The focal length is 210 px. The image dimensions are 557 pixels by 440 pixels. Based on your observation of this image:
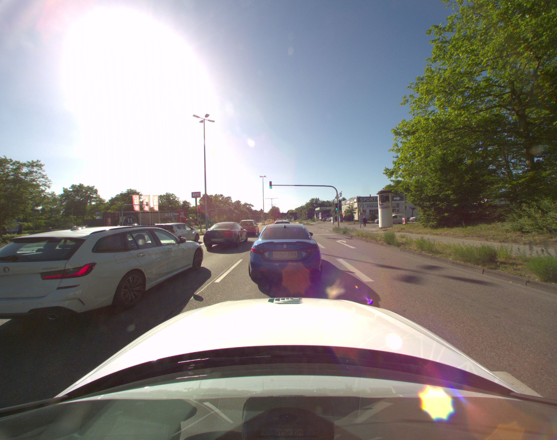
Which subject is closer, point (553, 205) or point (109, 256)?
point (109, 256)

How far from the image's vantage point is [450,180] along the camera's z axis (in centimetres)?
1372

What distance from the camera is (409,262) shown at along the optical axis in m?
7.32

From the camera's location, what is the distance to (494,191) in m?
10.7

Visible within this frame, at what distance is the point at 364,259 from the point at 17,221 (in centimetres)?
1872

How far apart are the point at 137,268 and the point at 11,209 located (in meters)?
27.4

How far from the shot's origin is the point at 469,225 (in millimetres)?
13002

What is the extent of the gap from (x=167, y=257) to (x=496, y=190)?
15721 millimetres

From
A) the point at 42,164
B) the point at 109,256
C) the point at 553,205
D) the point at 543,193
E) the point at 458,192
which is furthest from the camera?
the point at 42,164

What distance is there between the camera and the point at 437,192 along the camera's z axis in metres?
14.1

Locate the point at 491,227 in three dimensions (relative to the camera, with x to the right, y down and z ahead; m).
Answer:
(11.28, 0.48, 11.22)

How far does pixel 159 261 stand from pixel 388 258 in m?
7.52

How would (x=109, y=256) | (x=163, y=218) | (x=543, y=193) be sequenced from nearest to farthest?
(x=109, y=256), (x=543, y=193), (x=163, y=218)

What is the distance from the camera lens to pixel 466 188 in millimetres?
12846

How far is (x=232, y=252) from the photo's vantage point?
9903 mm

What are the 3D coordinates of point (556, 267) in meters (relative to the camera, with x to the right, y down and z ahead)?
(6.66, 1.17, 5.07)

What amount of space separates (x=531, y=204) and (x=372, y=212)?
4716 centimetres

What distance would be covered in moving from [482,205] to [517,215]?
3.66m

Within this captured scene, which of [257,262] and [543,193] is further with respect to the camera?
[543,193]

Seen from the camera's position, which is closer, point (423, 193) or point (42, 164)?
point (423, 193)

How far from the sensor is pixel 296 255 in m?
4.72

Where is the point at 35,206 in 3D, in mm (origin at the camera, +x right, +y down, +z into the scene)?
(-25813, -1231, 21822)

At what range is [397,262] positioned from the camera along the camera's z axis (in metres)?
7.30
